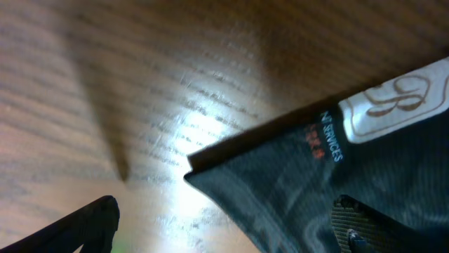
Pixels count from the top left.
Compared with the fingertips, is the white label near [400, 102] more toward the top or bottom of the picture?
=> top
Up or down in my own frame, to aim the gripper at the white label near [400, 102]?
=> up
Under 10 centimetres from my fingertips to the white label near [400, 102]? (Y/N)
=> Y
